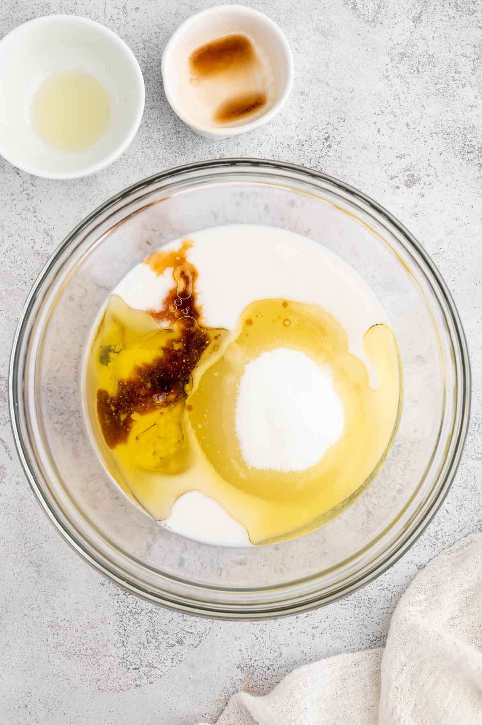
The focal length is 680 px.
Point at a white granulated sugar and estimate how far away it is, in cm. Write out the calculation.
Pixel: (286, 411)
Edges: (285, 470), (289, 349)
Apparent span = sqrt((289 - 285)**2 + (470 - 349)**2) = 121 px
Physical span ~ 6.5 cm
Distance = focal length * physical span / apparent span = 680 * 6.5 / 121 = 36.5 cm
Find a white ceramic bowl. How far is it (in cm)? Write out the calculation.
Pixel: (212, 31)
Edges: (163, 76), (288, 43)
Apparent span = sqrt((288 - 163)**2 + (76 - 43)**2) = 129 px
Physical span ~ 7.0 cm
Distance = focal length * physical span / apparent span = 680 * 7.0 / 129 = 36.9 cm
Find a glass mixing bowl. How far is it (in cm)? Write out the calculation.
Pixel: (129, 525)
Edges: (32, 293), (445, 493)
Apparent span = sqrt((445 - 32)**2 + (493 - 293)**2) = 459 px
Physical span ~ 26.4 cm
Distance = focal length * physical span / apparent span = 680 * 26.4 / 459 = 39.1 cm
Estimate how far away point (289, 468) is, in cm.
37.1
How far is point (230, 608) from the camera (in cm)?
38.1
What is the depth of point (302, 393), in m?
0.36
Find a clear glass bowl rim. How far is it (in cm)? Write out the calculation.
Pixel: (422, 513)
Edges: (110, 198), (378, 575)
Apparent span = sqrt((378 - 110)**2 + (575 - 198)**2) = 463 px
Physical span ~ 25.4 cm
Distance = focal length * physical span / apparent span = 680 * 25.4 / 463 = 37.3 cm
